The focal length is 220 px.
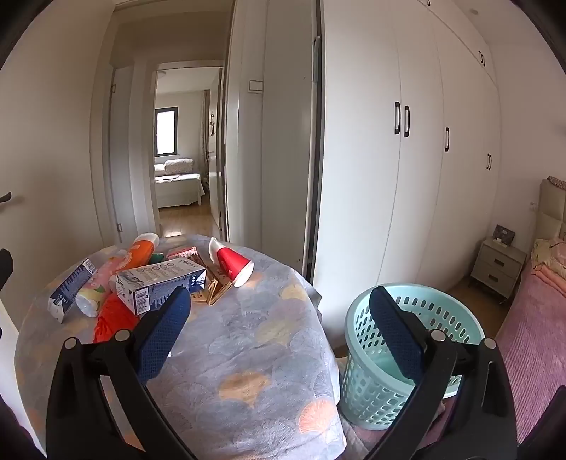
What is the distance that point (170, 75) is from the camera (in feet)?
9.20

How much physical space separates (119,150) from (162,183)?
158.8 centimetres

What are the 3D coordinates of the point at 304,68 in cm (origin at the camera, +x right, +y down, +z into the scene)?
(6.9, -49.2, 53.3)

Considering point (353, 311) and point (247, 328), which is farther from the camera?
point (353, 311)

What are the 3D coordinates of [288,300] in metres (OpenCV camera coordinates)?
(0.010, 0.109, 0.326)

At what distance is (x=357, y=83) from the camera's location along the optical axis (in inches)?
20.29

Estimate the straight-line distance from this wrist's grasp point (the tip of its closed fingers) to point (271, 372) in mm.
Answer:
143

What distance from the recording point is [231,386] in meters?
0.18

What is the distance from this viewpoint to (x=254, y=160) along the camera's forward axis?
1071 mm

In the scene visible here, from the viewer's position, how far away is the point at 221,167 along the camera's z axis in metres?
1.08

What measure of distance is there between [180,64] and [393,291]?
2.59 metres

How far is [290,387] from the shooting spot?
0.609 feet

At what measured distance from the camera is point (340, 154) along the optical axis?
1.883ft

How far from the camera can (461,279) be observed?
1404mm

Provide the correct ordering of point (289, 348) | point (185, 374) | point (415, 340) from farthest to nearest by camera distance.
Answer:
point (289, 348)
point (185, 374)
point (415, 340)

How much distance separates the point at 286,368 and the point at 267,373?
0.02m

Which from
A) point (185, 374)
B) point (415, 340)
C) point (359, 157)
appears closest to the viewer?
point (415, 340)

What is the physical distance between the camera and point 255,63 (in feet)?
2.88

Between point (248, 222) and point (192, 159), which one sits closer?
point (248, 222)

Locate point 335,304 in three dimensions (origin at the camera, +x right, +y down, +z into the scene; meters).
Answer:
(0.208, 0.288, 0.796)

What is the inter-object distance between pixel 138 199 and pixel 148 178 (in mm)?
248

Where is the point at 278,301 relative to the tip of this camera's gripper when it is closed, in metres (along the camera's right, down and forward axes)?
(-0.006, 0.073, 0.195)

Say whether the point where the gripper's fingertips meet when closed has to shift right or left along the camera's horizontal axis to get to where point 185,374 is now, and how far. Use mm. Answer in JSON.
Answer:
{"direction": "left", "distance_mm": 110}

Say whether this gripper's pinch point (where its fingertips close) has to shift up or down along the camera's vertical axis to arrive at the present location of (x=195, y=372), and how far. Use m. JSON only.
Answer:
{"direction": "down", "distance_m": 0.125}

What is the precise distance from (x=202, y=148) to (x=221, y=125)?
12.774ft

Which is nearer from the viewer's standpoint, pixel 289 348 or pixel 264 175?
pixel 289 348

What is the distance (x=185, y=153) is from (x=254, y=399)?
5.12m
